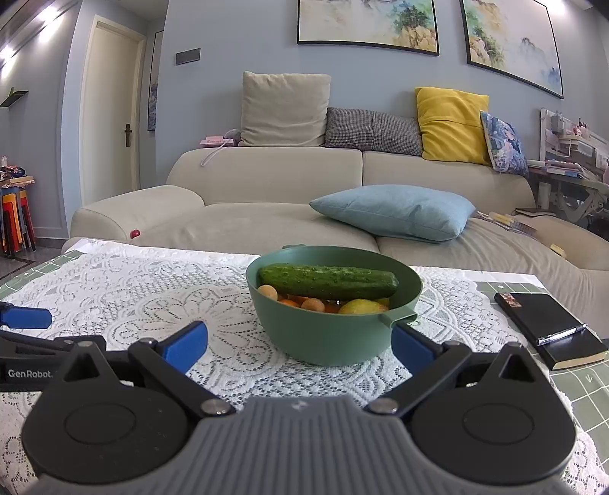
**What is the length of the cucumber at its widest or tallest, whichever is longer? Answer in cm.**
15.9 cm.

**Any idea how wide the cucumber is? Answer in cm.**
3.7 cm.

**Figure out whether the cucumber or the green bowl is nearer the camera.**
The green bowl.

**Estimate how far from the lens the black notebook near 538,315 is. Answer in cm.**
33.1 cm.

